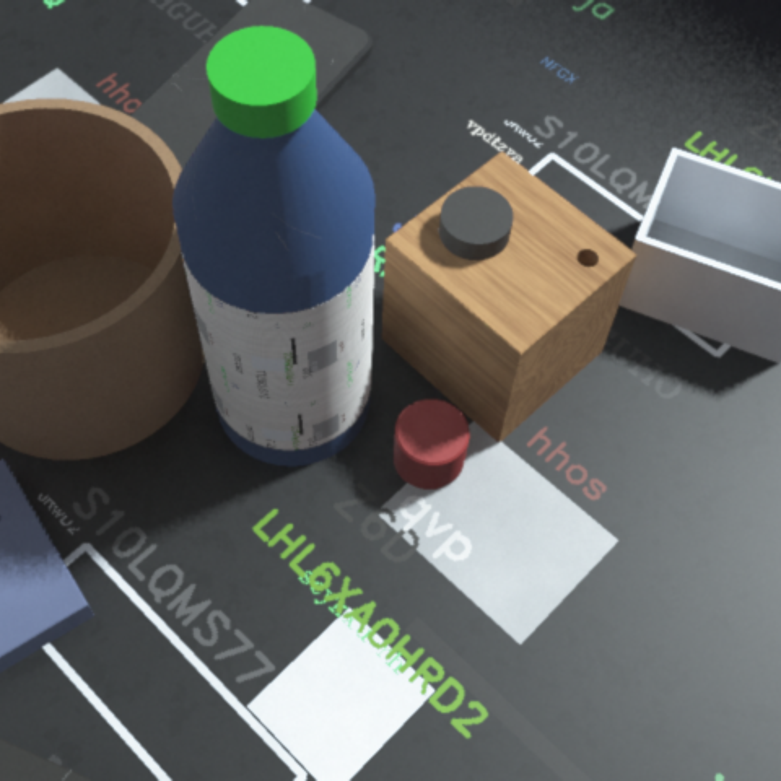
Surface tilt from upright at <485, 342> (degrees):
0 degrees
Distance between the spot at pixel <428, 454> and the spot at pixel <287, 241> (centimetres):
12.9 cm
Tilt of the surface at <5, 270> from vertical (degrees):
4 degrees
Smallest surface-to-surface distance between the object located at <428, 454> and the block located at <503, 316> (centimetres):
1.1 cm
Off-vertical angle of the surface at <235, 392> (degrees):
0 degrees
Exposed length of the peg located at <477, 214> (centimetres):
1.1 cm
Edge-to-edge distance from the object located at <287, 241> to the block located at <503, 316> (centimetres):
1.5 cm
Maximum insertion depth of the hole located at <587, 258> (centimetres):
0.9 cm
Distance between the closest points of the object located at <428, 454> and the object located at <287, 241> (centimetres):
1.6 cm
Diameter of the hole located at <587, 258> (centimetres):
0.9 cm
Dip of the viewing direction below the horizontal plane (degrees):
60 degrees
